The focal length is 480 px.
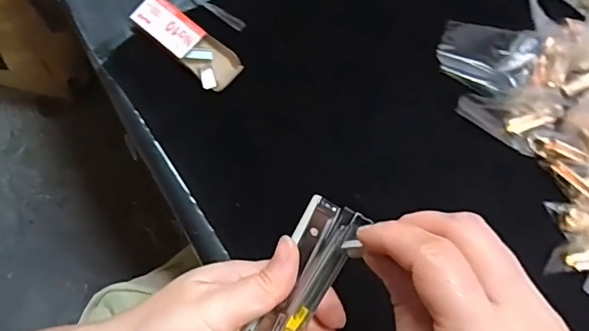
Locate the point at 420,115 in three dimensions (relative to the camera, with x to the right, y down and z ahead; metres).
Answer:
(0.093, -0.039, 0.377)

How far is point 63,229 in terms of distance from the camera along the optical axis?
968 mm

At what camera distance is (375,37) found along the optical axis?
1.199ft

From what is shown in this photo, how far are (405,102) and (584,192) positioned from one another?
0.135 meters

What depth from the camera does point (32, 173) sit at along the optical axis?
3.220ft

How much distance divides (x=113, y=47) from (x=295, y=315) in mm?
229

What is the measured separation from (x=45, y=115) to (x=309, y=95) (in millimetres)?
839

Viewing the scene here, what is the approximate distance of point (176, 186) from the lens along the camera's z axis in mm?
329

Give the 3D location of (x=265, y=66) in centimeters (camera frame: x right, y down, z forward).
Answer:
(-2.2, -7.3, 34.7)

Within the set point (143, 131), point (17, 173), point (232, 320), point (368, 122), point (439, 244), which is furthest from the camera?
point (17, 173)

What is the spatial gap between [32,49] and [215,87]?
0.640 m

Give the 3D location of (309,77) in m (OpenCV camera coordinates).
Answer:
(0.010, -0.066, 0.357)

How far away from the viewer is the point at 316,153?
36.7cm

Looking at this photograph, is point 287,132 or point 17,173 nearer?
point 287,132

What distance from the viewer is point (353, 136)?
1.213 ft

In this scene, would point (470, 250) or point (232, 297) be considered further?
point (232, 297)

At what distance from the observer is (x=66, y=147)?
0.967 metres

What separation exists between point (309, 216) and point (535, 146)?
0.651 feet

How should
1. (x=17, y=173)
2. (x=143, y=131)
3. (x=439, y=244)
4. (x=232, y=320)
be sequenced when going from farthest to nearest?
(x=17, y=173) → (x=143, y=131) → (x=232, y=320) → (x=439, y=244)

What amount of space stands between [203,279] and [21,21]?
2.271 feet

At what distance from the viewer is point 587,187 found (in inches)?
14.62

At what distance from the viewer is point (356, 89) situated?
0.366m

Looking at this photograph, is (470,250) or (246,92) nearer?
(470,250)
